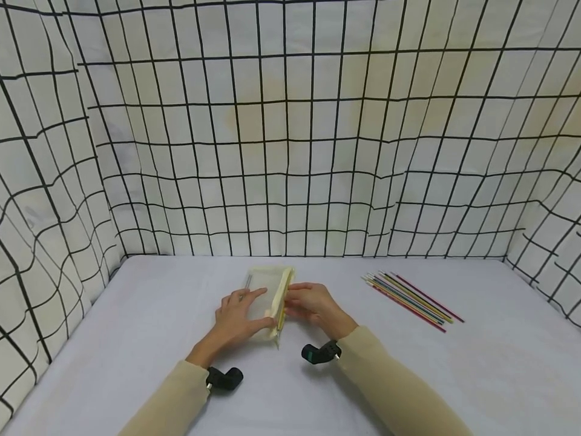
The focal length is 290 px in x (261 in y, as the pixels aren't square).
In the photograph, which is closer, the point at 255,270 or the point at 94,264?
the point at 94,264

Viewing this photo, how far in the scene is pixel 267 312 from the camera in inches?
22.43

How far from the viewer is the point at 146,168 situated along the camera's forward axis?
0.66 meters

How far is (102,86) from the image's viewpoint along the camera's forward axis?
1.851 ft

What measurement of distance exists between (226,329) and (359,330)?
0.22 metres

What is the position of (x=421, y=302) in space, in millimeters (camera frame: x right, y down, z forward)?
(283, 203, 664)

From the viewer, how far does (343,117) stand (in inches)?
24.06

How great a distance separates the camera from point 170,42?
0.51 meters

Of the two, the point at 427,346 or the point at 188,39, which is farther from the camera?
the point at 427,346

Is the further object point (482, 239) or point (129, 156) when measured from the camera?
point (482, 239)

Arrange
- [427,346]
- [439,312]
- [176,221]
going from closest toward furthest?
[427,346]
[439,312]
[176,221]

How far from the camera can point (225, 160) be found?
0.64 meters

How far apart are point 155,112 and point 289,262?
0.50 m

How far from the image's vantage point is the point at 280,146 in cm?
63.6

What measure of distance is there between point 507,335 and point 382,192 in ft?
1.27

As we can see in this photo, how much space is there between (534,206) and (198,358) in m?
0.82

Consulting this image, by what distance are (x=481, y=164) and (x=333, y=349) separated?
523mm

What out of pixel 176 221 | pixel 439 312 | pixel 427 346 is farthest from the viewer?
pixel 176 221

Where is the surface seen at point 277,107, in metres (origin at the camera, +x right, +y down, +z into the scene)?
(-0.028, -0.244, 0.589)

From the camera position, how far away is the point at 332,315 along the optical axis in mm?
509

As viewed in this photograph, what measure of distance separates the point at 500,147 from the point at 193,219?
2.264 ft

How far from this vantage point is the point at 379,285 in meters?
0.70

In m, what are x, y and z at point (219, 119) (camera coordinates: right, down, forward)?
(-0.144, -0.220, 0.583)
